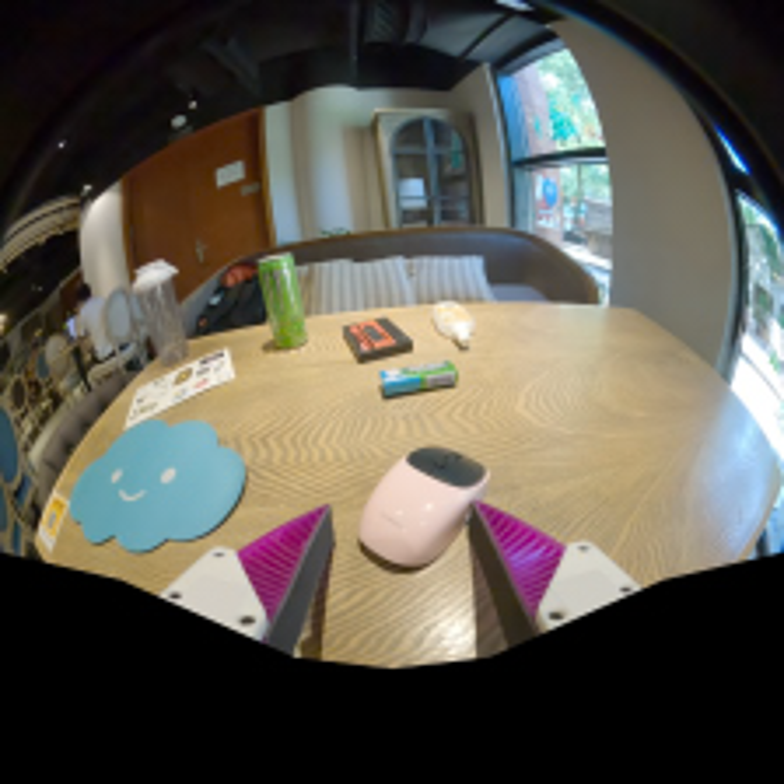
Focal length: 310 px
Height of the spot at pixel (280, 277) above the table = 0.120 m
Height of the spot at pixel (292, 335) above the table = 0.024 m
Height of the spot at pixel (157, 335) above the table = 0.072 m
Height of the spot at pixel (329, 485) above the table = 0.000 m
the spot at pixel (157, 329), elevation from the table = 0.083 m
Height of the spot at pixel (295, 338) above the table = 0.018 m
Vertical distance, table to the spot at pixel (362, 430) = 0.000 m
